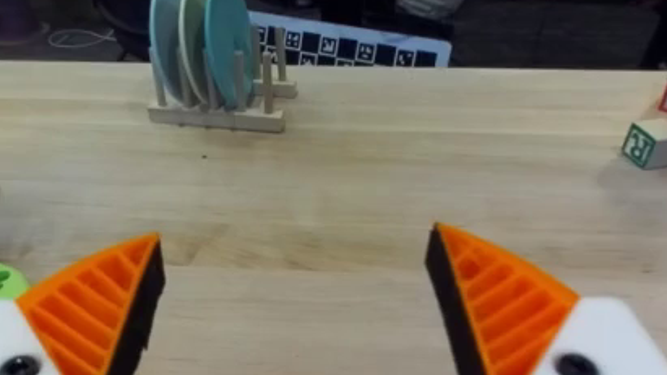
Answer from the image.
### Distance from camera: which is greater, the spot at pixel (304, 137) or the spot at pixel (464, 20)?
The spot at pixel (464, 20) is more distant.

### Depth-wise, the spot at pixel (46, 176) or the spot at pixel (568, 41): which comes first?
It looks like the spot at pixel (46, 176) is nearer.

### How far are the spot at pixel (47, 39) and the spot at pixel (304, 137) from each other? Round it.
Estimated: 2.7 m.

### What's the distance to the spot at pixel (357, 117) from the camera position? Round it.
0.6 m, roughly.

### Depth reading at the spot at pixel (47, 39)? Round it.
Depth: 2.8 m.

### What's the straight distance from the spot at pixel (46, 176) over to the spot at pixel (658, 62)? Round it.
Best guess: 2.5 m.

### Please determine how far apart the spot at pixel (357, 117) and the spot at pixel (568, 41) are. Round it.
That's roughly 2.6 m.

